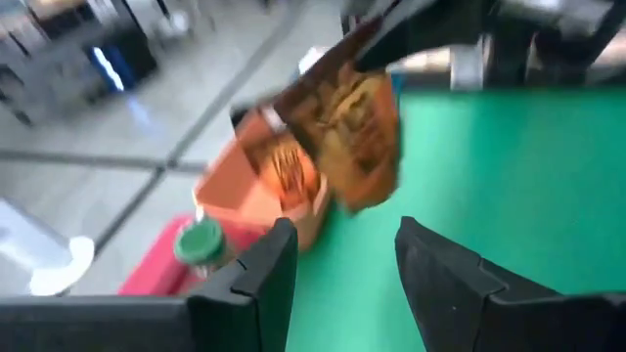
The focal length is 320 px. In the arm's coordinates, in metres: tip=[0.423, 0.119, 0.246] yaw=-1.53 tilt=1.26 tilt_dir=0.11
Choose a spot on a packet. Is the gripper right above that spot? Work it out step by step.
Packet: pixel (335, 108)
Spot straight below the gripper: below the picture
Gap right in the picture ≈ 0.002 m
Gap up in the picture ≈ 0.093 m
Picture right, in the arm's axes = (cos(yaw), sin(yaw)) = (cos(-1.53), sin(-1.53)) = (0.041, -0.999)
Picture up, in the arm's axes = (-sin(yaw), cos(yaw)) = (0.999, 0.041)
Move = gap right × picture right + gap up × picture up = 0.002 × (0.041, -0.999) + 0.093 × (0.999, 0.041) = (0.093, 0.002) m
New position = tip + move = (0.423, 0.119) + (0.093, 0.002) = (0.516, 0.121) m
Length of the move = √(0.093² + 0.002²) = 0.093 m
Lined up (within 0.02 m)? 0.093 ≥ 0.02, so no
